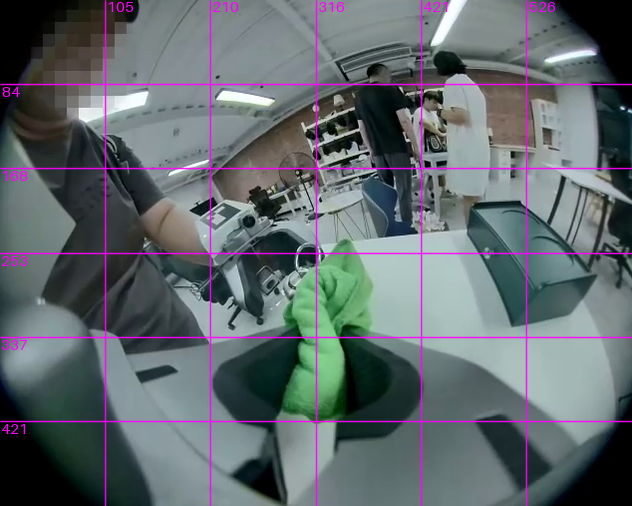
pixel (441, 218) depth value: 1.60 m
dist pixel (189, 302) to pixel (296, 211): 3.62 m
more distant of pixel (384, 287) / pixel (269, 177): Pixel (269, 177)
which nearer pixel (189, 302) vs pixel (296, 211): Pixel (189, 302)
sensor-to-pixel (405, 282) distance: 0.25 m
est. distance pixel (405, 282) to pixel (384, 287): 0.04 m
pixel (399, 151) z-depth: 1.07 m
